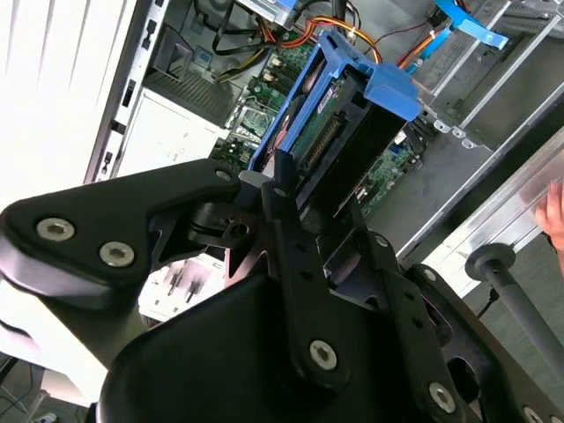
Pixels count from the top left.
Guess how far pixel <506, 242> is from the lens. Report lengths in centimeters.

58.0 cm

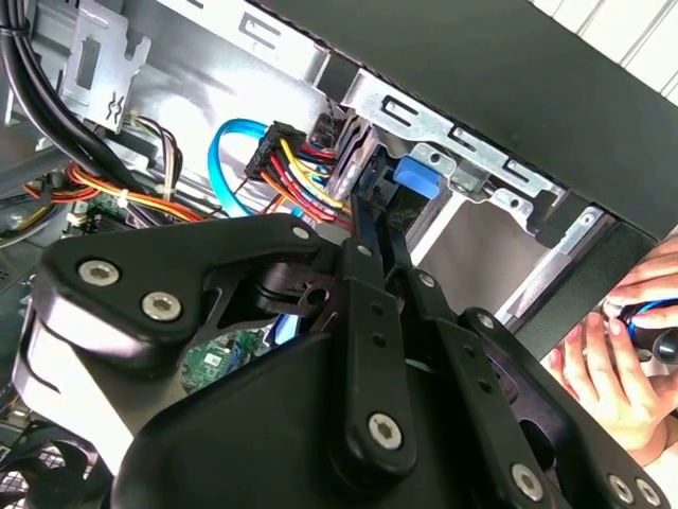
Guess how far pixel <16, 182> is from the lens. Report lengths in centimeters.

21.9 cm

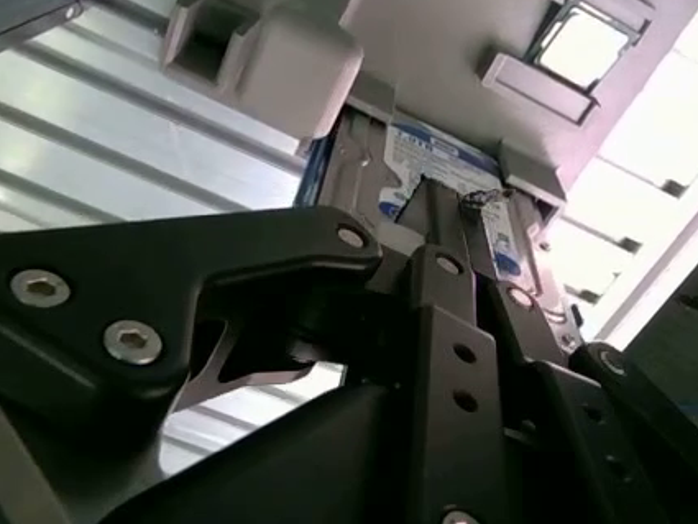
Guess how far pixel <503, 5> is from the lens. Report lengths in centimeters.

29.3 cm

